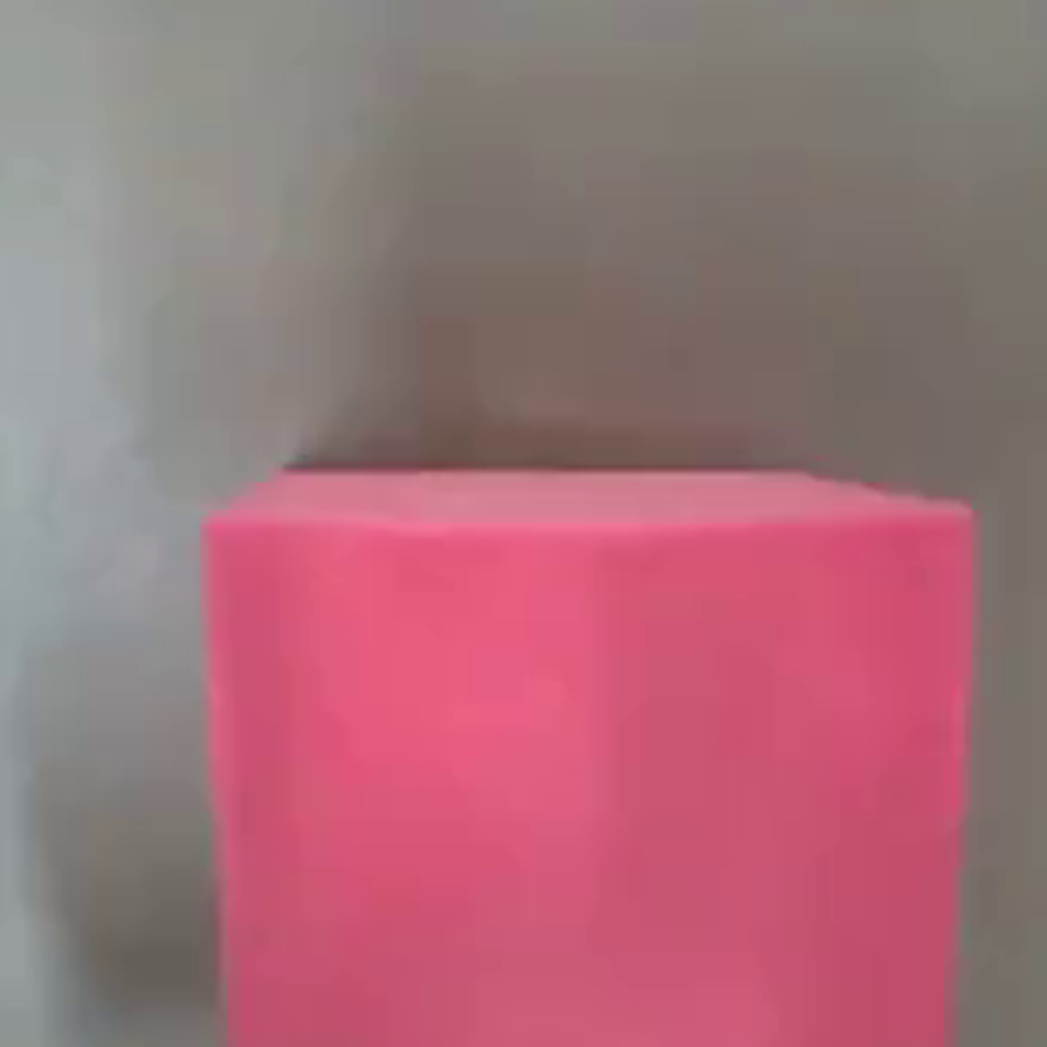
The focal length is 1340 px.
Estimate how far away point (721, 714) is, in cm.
10.6
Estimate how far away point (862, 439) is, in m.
0.167
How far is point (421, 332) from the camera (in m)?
0.155
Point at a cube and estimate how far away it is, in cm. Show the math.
Position in the image: (590, 749)
Endpoints: (222, 857), (955, 857)
Size in the image = 955 - 222 = 733 px
Physical size ≈ 5.9 cm
Depth = focal length × physical size / size in the image = 1340 × 5.9 / 733 = 10.8 cm
